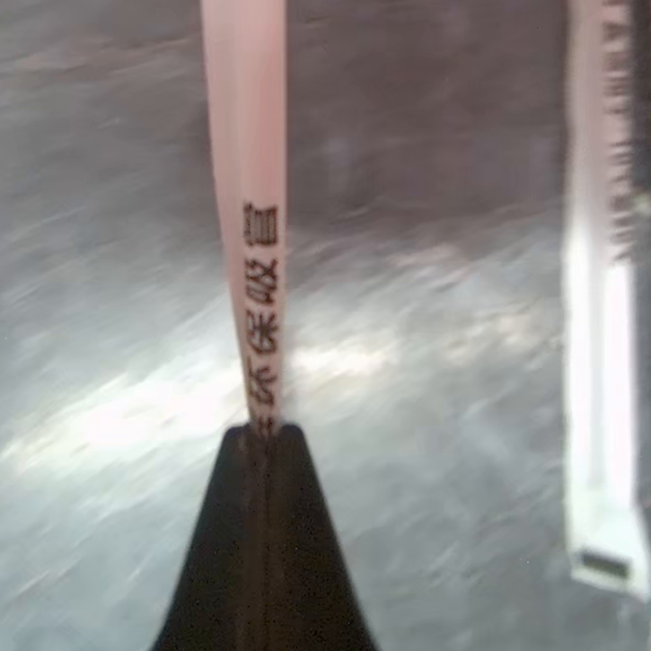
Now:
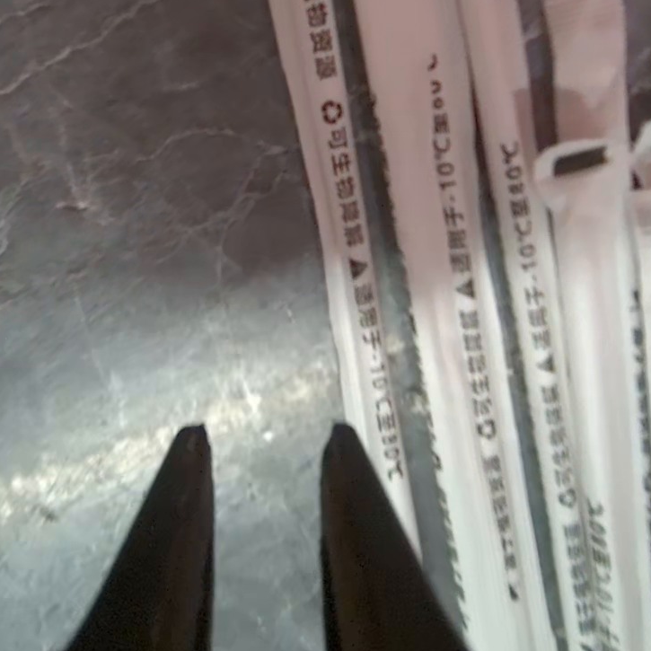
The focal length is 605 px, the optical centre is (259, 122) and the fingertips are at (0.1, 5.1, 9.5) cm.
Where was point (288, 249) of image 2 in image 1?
[530, 19]
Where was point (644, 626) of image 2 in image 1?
out of view
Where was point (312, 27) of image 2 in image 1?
out of view
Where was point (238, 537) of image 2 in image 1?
[436, 322]
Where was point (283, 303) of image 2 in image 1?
[518, 77]
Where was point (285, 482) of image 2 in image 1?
[498, 263]
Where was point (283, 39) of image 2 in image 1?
out of view
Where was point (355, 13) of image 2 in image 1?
out of view
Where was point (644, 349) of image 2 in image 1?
out of view
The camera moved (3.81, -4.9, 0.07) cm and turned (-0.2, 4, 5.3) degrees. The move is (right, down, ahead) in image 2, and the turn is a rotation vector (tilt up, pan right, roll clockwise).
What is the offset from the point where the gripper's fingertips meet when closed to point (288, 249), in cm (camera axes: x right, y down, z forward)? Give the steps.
In image 1: (530, 19)
Lens distortion: small
With the camera's turn undone = (530, 19) rotated by (0.2, -4, -5.3) degrees = (471, -2)
Disparity in y = -2 − 249 = -251 px
Pixels from centre = -2 − 122 = -124 px
Depth = (focal length × move down − pixels from centre × move ahead) ÷ disparity = (605 × (-4.9) − (-124) × 0.07) ÷ (-251) = (-2964.5 − (-8.68)) ÷ (-251) = -2955.82 ÷ (-251) = 11.8 cm
Right of the camera ≈ 0.5 cm
Down from the camera ≈ 2.3 cm
From the fingertips = (right, down, depth) − fingertips = (0.5, 2.3, 11.8) − (0.1, 5.1, 9.5) = (0.4, -2.8, 2.3) cm
If I closed now, would that point be between the fingertips? no
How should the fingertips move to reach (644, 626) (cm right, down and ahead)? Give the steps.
In image 1: out of view, so can't triangulate
Estimated depth ≈ 13.0 cm
Right of the camera ≈ 8.3 cm
Down from the camera ≈ 10.1 cm
From the fingertips = (right, down, depth) − fingertips = (8.3, 10.1, 13.0) − (0.1, 5.1, 9.5) = (8.2, 5.0, 3.5) cm
If I closed now, would that point be between the fingertips? no
